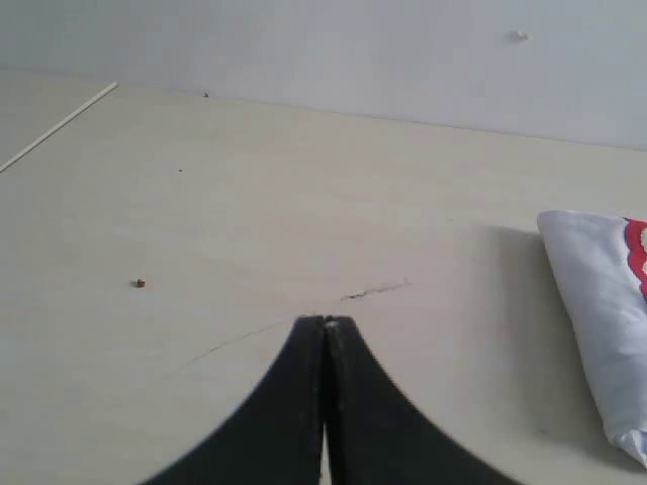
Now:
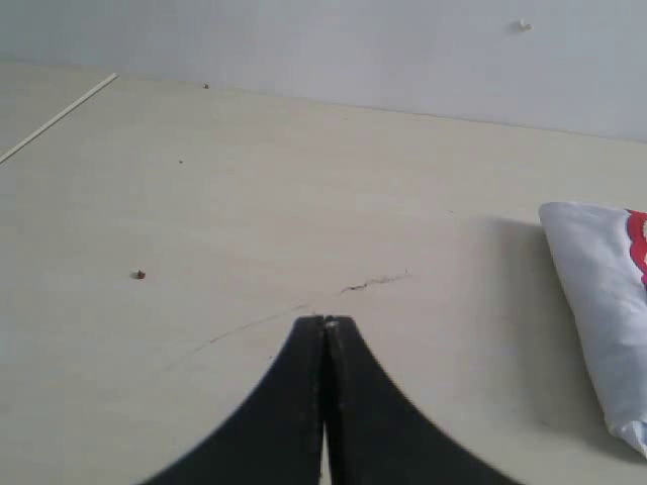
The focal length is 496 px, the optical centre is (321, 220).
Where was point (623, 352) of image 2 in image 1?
[621, 360]
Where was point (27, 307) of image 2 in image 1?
[26, 316]
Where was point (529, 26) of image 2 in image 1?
[527, 36]
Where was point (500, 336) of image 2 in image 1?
[499, 345]
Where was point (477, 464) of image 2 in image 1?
on the gripper
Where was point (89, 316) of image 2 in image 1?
[88, 325]
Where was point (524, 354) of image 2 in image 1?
[523, 363]
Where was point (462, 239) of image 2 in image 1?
[461, 248]
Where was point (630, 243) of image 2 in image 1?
[628, 251]
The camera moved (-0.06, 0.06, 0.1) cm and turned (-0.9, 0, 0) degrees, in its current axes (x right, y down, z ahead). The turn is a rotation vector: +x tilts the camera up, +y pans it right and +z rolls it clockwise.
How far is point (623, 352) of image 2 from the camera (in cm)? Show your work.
Same point in image 1: (621, 360)
Lens distortion: small
With the camera's turn undone = (621, 360) rotated by (0.9, 0, 0) degrees = (620, 352)
Shift in x = 620 - 623 = -3 px, too small to triangulate
Depth by eye ~ 29.9 cm
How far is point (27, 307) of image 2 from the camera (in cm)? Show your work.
Same point in image 1: (26, 316)
Lens distortion: small
With the camera's turn undone = (26, 316) rotated by (0.9, 0, 0) degrees = (27, 308)
Shift in y = 308 - 307 = 1 px, too small to triangulate
Depth by eye ~ 34.6 cm
